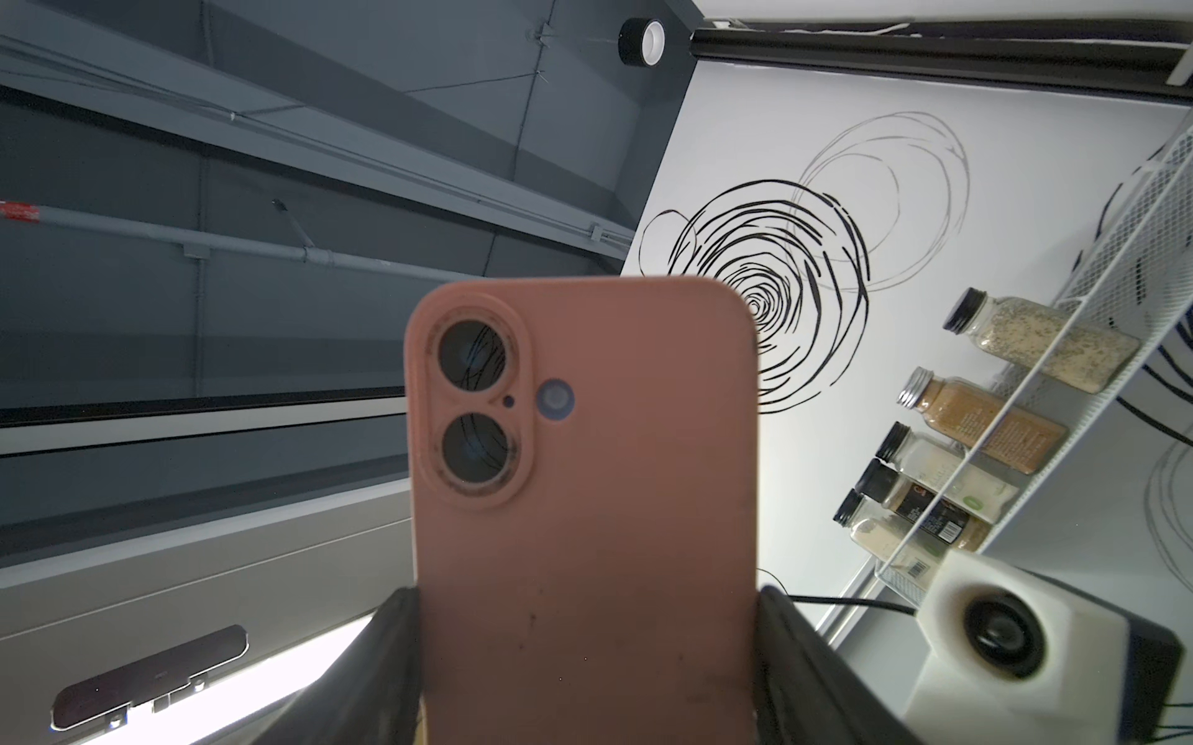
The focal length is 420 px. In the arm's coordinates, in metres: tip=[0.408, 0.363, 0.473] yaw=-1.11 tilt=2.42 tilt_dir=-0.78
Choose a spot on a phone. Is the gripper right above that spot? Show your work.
Phone: pixel (582, 516)
Going straight down, the gripper lands at: (629, 667)
Offset right in the picture ≈ 0.002 m
Offset up in the picture ≈ -0.025 m (measured in the arm's xy plane; from this camera angle, the point appears above the landing spot)
Picture right, in the arm's axes = (cos(yaw), sin(yaw)) = (cos(-1.11), sin(-1.11)) = (0.445, -0.896)
Picture up, in the arm's axes = (-sin(yaw), cos(yaw)) = (0.896, 0.445)
Move = offset right × picture right + offset up × picture up = 0.002 × (0.445, -0.896) + (-0.025) × (0.896, 0.445) = (-0.022, -0.013) m
New position = tip + move = (0.408, 0.363) + (-0.022, -0.013) = (0.386, 0.350) m
Length of the move = √((-0.022)² + (-0.013)²) = 0.026 m
Lined up (within 0.02 m)? 0.026 ≥ 0.02, so no
